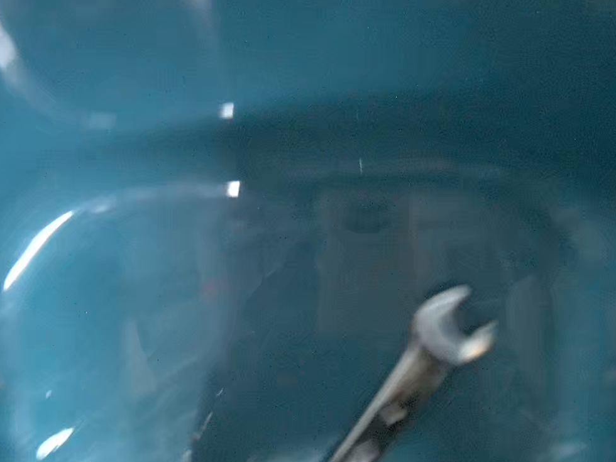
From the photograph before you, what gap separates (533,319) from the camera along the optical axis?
8.3cm

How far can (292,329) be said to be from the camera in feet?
0.29

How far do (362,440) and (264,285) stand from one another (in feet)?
0.12

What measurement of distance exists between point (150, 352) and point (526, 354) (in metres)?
0.08

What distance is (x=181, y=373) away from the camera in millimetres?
92

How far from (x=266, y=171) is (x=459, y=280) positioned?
44 mm

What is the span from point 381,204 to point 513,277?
0.03 m

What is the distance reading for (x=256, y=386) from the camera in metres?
0.09

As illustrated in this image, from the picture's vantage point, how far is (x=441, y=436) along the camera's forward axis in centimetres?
8.6

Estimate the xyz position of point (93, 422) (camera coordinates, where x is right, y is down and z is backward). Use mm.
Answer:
(-50, 42, -95)

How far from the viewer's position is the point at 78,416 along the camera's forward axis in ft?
0.31

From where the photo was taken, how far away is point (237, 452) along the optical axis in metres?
0.09

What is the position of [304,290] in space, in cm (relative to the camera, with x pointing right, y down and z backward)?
(-0.1, 1.2, -8.8)

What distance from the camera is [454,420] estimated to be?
85 millimetres

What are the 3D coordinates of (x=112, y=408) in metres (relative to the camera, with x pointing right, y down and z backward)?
(-0.045, 0.038, -0.094)

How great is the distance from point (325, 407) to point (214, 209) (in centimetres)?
4.6

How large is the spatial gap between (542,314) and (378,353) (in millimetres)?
34

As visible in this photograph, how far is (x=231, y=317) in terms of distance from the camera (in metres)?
0.09
